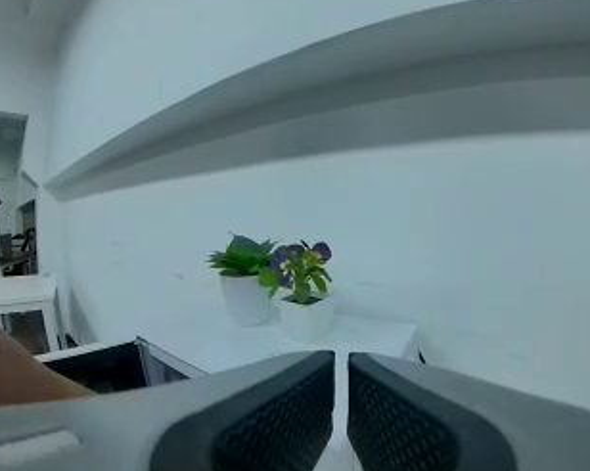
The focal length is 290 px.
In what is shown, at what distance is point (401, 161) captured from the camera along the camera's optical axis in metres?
0.507

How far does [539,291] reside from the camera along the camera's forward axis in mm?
369

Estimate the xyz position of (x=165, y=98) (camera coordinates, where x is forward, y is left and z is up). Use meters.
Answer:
(0.711, 0.355, 0.356)

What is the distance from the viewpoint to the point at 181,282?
0.993 metres

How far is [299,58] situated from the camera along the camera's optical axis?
0.473m

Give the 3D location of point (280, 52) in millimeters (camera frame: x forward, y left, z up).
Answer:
(463, 34, 324)

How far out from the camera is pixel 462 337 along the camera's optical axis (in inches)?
18.02

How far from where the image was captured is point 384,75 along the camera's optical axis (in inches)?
20.01

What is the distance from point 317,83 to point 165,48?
19.20 inches

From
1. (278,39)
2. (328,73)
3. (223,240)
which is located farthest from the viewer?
(223,240)

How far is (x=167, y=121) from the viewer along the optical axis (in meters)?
0.821

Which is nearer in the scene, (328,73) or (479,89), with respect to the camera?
(479,89)

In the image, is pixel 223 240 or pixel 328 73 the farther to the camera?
pixel 223 240

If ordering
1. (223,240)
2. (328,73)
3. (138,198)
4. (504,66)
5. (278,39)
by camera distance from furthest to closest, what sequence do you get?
(138,198) → (223,240) → (328,73) → (278,39) → (504,66)

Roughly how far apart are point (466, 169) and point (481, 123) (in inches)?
3.39

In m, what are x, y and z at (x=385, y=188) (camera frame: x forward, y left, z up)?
(0.531, -0.173, 0.090)

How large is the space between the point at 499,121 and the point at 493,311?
0.330 meters

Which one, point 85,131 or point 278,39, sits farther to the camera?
point 85,131

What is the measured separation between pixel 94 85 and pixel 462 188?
1.552 metres

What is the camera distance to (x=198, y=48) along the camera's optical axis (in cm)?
61.8

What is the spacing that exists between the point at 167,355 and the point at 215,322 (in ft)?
0.448

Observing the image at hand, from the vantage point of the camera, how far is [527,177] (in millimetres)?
369

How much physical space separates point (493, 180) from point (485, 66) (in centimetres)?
21.0
